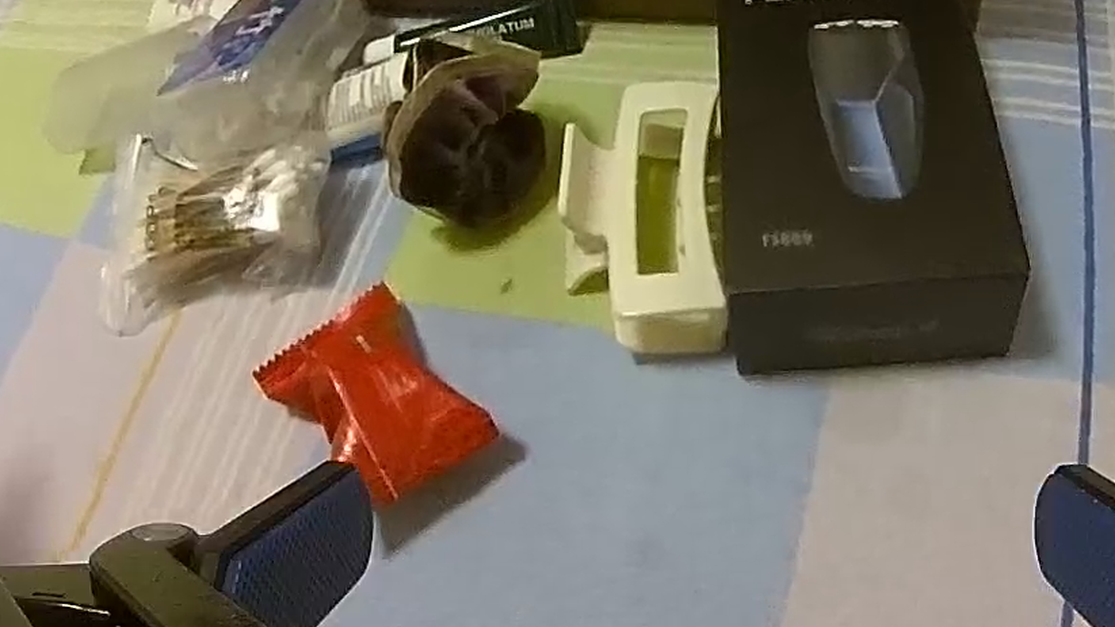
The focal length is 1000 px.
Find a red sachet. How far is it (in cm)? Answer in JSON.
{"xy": [350, 378], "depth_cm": 26.9}
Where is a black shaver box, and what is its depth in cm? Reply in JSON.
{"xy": [869, 201], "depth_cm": 26.2}
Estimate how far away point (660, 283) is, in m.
0.278
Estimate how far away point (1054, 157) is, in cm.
32.5
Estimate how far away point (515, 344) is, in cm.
30.3
